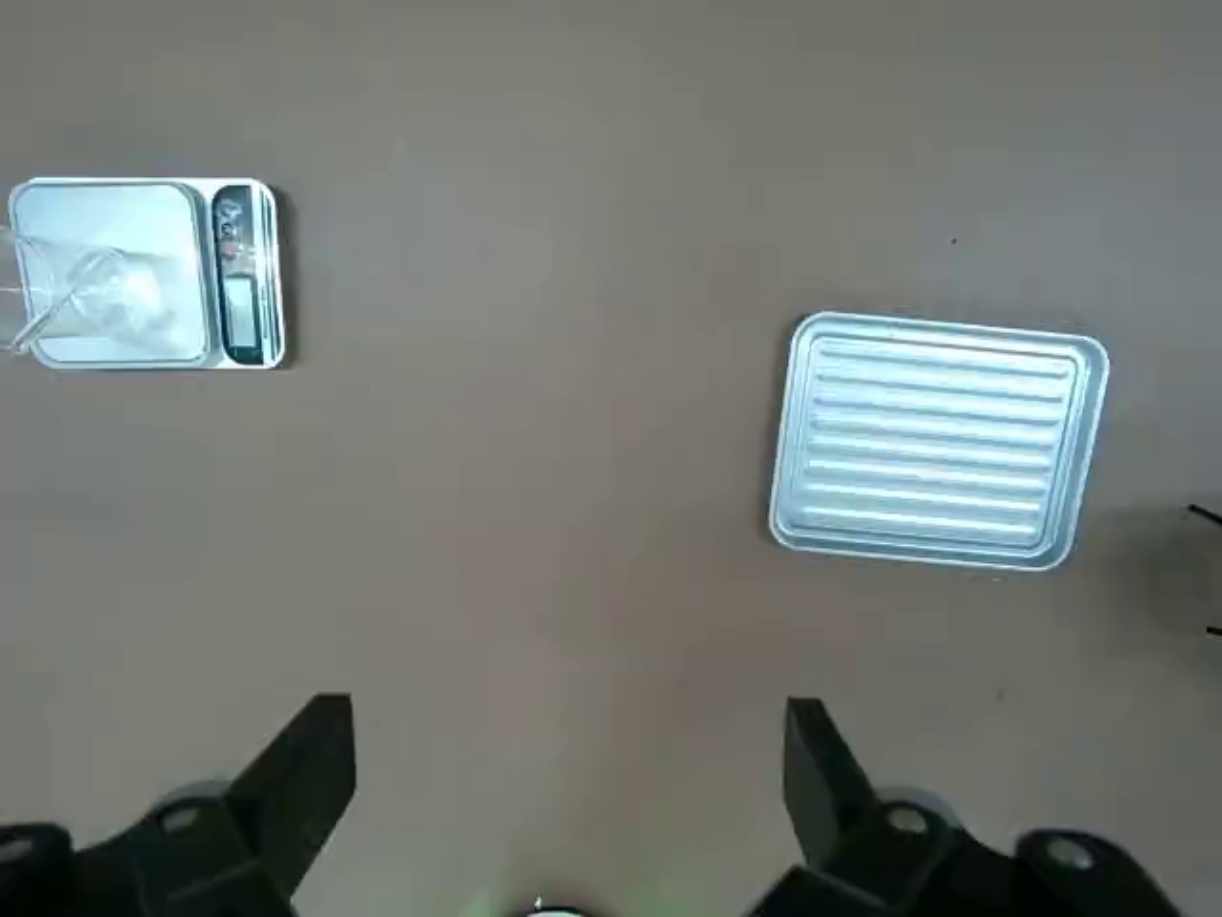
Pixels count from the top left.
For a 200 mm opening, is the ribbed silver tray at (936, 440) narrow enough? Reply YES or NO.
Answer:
NO
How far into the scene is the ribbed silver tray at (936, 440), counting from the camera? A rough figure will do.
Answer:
roughly 62 cm
